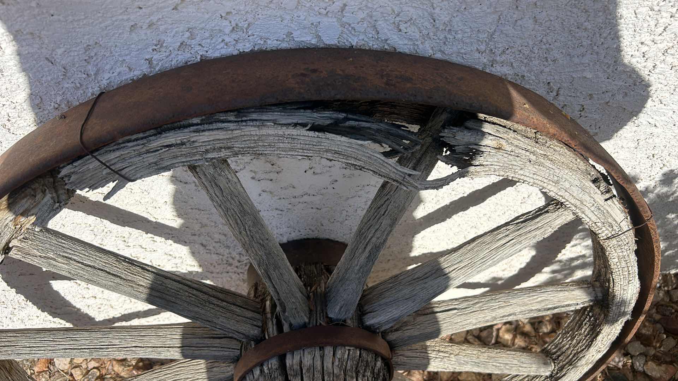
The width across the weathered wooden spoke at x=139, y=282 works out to 5.4 centimeters.
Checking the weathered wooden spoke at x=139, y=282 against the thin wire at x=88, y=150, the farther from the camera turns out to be the weathered wooden spoke.
